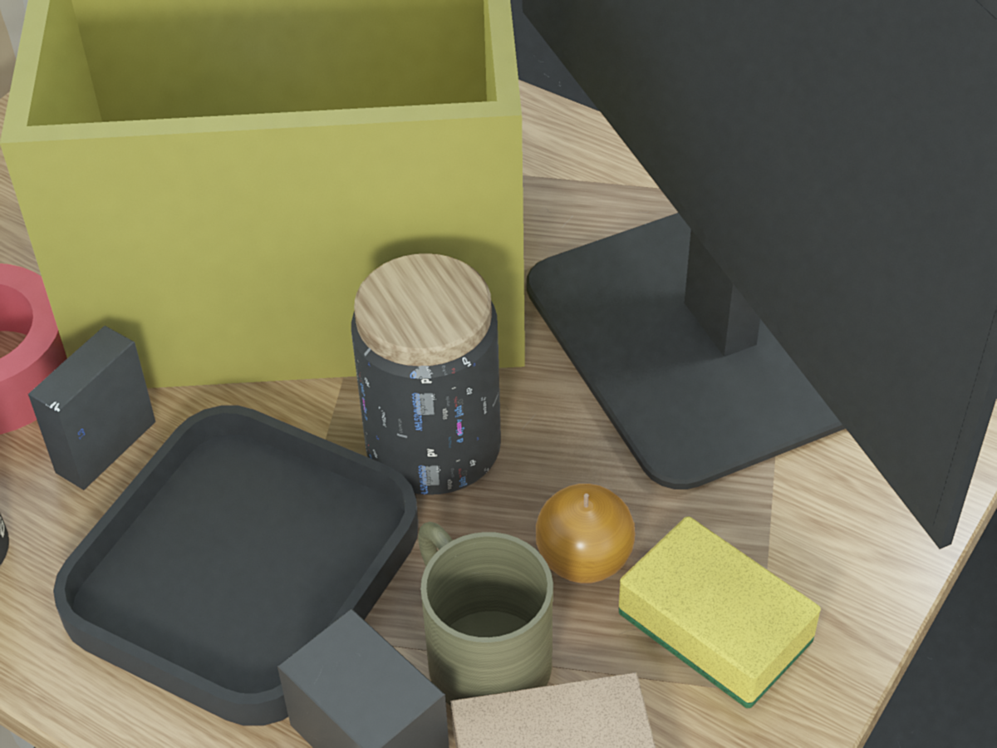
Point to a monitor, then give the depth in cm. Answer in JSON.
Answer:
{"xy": [796, 221], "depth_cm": 96.2}

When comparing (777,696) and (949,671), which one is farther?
(949,671)

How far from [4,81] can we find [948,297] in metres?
0.912

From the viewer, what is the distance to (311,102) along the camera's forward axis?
1.216 metres

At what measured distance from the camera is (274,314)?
1106 mm

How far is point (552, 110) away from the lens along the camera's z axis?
4.373 feet

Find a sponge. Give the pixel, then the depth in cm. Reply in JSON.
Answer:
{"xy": [718, 611], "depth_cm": 98.6}

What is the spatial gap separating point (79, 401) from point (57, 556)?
3.86 inches

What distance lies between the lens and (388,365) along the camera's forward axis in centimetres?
100.1

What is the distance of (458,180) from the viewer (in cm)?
102.9

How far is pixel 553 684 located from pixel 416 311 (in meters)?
0.231

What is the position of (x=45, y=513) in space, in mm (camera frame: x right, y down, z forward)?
(-286, 88, 1087)

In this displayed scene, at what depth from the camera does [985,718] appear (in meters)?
1.938

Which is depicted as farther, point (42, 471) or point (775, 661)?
point (42, 471)

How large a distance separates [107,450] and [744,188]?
1.425ft

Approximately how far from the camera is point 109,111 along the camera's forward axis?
1.211m

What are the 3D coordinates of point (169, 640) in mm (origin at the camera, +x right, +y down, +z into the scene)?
(-195, 158, 1019)

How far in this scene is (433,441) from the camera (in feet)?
3.419
